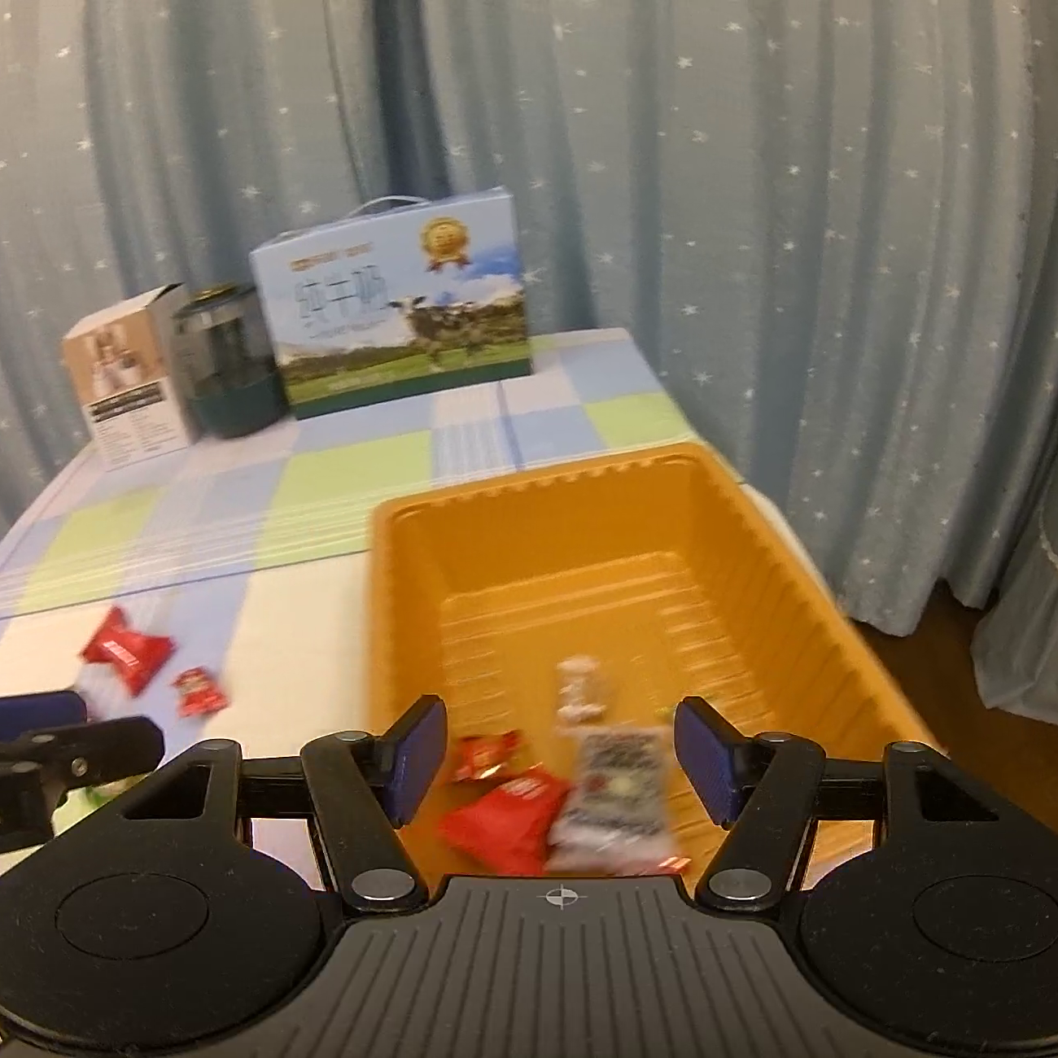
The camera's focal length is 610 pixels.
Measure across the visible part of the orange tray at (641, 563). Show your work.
Real size ≈ 21.9 cm
Edge pixels: (370, 624), (829, 599)
Apparent size = √((829 − 370)² + (624 − 599)²) = 460 px
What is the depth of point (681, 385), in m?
0.899
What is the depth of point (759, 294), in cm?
79.9
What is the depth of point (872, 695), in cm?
22.4
